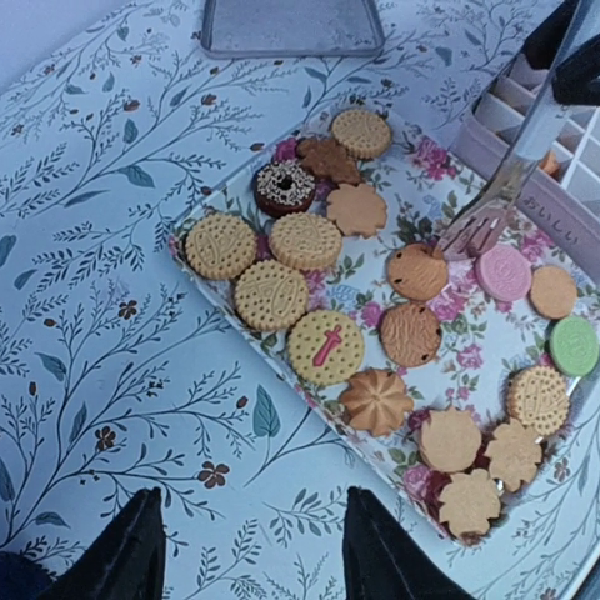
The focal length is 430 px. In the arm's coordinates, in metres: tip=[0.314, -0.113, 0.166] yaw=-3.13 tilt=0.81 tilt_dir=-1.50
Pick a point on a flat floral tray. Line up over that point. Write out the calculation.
Flat floral tray: pixel (478, 354)
Where the gripper would land: (273, 472)
Offset right in the picture: about 0.138 m
Offset up in the picture: about 0.067 m
Picture right, in the arm's axes = (cos(yaw), sin(yaw)) = (cos(-3.13), sin(-3.13)) = (-1.000, -0.012)
Picture up, in the arm's axes = (-sin(yaw), cos(yaw)) = (0.012, -1.000)
Move = offset right * picture right + offset up * picture up = 0.138 * (-1.000, -0.012) + 0.067 * (0.012, -1.000) = (-0.137, -0.069) m
Target = tip + move = (0.314, -0.113) + (-0.137, -0.069) = (0.177, -0.182) m
Distance to move = sqrt((-0.137)^2 + (-0.069)^2) = 0.153 m
Lined up to begin with (within 0.02 m)? 0.153 >= 0.02, so no
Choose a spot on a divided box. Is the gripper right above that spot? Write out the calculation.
Divided box: pixel (556, 219)
Where the gripper would land: (273, 472)
Offset right in the picture: about 0.215 m
Offset up in the picture: about 0.157 m
Picture right, in the arm's axes = (cos(yaw), sin(yaw)) = (cos(-3.13), sin(-3.13)) = (-1.000, -0.012)
Picture up, in the arm's axes = (-sin(yaw), cos(yaw)) = (0.012, -1.000)
Move = offset right * picture right + offset up * picture up = 0.215 * (-1.000, -0.012) + 0.157 * (0.012, -1.000) = (-0.213, -0.160) m
Target = tip + move = (0.314, -0.113) + (-0.213, -0.160) = (0.101, -0.273) m
Distance to move = sqrt((-0.213)^2 + (-0.160)^2) = 0.266 m
Lined up (within 0.02 m)? 0.266 >= 0.02, so no
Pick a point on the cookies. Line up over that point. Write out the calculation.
Cookies: pixel (309, 241)
Where the gripper would land: (273, 472)
Offset right in the picture: about 0.027 m
Offset up in the picture: about 0.144 m
Picture right, in the arm's axes = (cos(yaw), sin(yaw)) = (cos(-3.13), sin(-3.13)) = (-1.000, -0.012)
Picture up, in the arm's axes = (-sin(yaw), cos(yaw)) = (0.012, -1.000)
Move = offset right * picture right + offset up * picture up = 0.027 * (-1.000, -0.012) + 0.144 * (0.012, -1.000) = (-0.025, -0.144) m
Target = tip + move = (0.314, -0.113) + (-0.025, -0.144) = (0.289, -0.257) m
Distance to move = sqrt((-0.025)^2 + (-0.144)^2) = 0.146 m
Lined up to begin with (within 0.02 m)? 0.146 >= 0.02, so no
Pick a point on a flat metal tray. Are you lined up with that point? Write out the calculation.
Flat metal tray: pixel (291, 25)
Where the gripper would land: (273, 472)
Offset right in the picture: about 0.030 m
Offset up in the picture: about 0.412 m
Picture right, in the arm's axes = (cos(yaw), sin(yaw)) = (cos(-3.13), sin(-3.13)) = (-1.000, -0.012)
Picture up, in the arm's axes = (-sin(yaw), cos(yaw)) = (0.012, -1.000)
Move = offset right * picture right + offset up * picture up = 0.030 * (-1.000, -0.012) + 0.412 * (0.012, -1.000) = (-0.025, -0.412) m
Target = tip + move = (0.314, -0.113) + (-0.025, -0.412) = (0.289, -0.525) m
Distance to move = sqrt((-0.025)^2 + (-0.412)^2) = 0.413 m
Lined up (within 0.02 m)? 0.413 >= 0.02, so no
